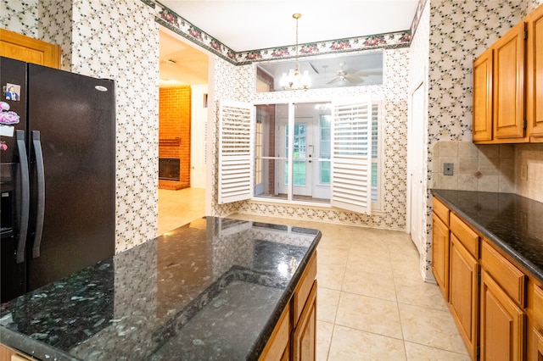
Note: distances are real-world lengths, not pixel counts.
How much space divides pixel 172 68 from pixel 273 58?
2419 mm

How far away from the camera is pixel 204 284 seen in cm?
84

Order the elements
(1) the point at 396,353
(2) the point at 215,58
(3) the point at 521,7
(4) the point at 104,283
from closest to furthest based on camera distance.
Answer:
(4) the point at 104,283 → (1) the point at 396,353 → (3) the point at 521,7 → (2) the point at 215,58

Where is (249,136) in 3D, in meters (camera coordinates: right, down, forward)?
(-0.39, -0.81, 5.18)

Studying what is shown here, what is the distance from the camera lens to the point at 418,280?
9.12 ft

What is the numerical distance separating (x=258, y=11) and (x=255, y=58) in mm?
1473

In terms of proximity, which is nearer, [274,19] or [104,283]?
[104,283]

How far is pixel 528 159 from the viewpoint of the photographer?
2.27 meters

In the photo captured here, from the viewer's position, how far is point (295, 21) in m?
3.93

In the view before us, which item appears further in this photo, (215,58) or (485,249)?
(215,58)

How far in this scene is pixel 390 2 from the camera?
3400 mm

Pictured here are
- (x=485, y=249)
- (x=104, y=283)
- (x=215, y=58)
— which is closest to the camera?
(x=104, y=283)

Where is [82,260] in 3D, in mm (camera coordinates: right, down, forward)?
(-1408, 598, 2135)

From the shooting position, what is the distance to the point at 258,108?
18.9 feet

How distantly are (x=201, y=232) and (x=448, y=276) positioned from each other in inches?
74.4

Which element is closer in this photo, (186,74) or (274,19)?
(274,19)

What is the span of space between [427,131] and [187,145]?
21.5 ft

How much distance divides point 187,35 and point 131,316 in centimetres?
420

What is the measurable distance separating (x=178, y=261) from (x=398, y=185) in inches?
158

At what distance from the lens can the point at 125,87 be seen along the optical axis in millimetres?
3049

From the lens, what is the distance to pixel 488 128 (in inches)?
87.0

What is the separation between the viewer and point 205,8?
11.9ft

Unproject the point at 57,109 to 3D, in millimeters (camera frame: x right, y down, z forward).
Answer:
(-1445, -478, 1931)
